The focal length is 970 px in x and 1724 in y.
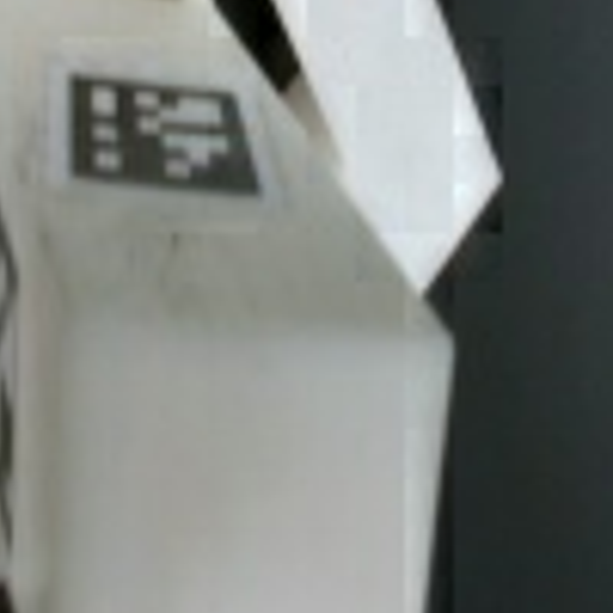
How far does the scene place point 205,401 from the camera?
0.088 m

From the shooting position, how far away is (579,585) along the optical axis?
0.227 metres

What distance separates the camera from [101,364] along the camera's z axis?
86 millimetres

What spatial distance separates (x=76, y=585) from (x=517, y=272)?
0.131m

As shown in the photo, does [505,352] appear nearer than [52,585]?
No

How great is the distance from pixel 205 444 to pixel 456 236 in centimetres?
8.3

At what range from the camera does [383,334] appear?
0.090 m

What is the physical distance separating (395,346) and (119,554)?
2.7 centimetres

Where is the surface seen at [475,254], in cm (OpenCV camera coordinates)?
(3.5, -0.6, 19.8)

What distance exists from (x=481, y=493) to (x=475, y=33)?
60 mm

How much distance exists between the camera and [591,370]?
0.698 feet

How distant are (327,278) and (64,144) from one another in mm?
32

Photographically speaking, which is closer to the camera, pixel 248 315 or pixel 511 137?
pixel 248 315

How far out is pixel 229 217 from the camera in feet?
0.334

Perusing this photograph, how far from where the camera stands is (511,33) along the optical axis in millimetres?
188

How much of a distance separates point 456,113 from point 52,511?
86 mm

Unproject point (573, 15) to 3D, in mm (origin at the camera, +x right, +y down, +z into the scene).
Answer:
(54, -33, 190)

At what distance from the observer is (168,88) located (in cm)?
12.3

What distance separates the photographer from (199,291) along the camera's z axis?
9.1 cm

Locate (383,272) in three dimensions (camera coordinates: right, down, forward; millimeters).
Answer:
(8, -2, 99)

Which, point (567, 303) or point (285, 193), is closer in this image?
point (285, 193)
